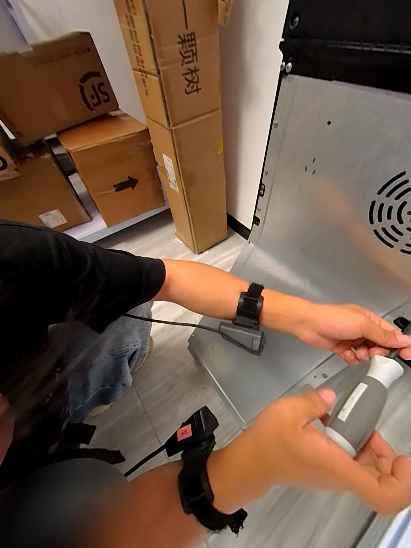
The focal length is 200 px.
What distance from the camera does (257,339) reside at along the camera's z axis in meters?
0.289

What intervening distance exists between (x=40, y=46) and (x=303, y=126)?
0.917 m

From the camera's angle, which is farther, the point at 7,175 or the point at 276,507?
the point at 7,175

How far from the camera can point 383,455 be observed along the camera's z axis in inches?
7.26

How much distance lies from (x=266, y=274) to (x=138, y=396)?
1.867ft

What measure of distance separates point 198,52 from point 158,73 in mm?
119

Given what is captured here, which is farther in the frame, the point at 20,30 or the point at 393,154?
the point at 20,30

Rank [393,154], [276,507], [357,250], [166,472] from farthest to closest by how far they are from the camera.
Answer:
[276,507], [357,250], [166,472], [393,154]

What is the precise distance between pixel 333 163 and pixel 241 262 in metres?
0.285

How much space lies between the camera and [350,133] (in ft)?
0.737

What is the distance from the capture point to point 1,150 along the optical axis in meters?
0.633

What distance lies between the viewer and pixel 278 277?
0.444 meters

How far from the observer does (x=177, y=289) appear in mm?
322

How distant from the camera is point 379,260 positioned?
27.4 centimetres

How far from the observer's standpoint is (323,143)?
251 millimetres

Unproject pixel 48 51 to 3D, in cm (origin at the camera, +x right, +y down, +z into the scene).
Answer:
(-50.7, -71.4, 64.8)

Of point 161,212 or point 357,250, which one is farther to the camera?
point 161,212

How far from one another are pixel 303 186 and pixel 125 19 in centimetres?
64.4

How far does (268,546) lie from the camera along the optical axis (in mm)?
466

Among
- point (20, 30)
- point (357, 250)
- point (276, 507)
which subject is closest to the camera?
point (357, 250)

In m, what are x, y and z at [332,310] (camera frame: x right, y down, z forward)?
(0.165, 0.048, 0.263)

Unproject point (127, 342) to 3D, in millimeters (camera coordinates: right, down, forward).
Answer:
(-150, 130, 384)

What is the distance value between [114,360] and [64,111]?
905mm
